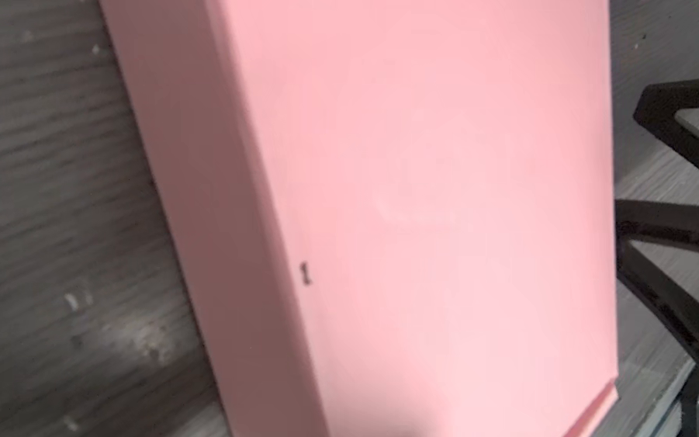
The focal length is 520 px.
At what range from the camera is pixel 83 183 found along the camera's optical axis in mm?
96

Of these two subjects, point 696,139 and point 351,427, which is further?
point 696,139

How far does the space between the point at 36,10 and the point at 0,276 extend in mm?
41

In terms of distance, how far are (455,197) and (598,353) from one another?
0.258ft

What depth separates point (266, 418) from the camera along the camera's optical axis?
3.94 inches

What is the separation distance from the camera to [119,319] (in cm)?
10.3

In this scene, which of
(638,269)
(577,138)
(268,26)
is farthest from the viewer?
(638,269)

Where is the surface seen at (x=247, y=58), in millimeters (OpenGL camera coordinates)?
(-13, 20, -70)

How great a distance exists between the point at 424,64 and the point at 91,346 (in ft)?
0.26

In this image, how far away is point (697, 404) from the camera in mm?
308

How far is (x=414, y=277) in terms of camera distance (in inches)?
3.65

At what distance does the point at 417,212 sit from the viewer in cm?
9.1

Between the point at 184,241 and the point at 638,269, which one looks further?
the point at 638,269

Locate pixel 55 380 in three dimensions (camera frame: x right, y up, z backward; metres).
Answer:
(-0.053, -0.028, -0.098)

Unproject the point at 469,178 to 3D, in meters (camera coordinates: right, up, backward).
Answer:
(0.023, 0.007, -0.099)

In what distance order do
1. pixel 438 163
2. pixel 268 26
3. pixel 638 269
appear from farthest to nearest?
pixel 638 269
pixel 438 163
pixel 268 26

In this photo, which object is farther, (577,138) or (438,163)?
(577,138)

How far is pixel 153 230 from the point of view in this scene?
0.344 ft

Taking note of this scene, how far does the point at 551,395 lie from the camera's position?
0.13 m

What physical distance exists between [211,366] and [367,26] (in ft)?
0.25

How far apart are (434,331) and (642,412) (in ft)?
0.82

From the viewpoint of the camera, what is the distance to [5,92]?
8.8 centimetres

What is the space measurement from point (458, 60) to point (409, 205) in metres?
0.03
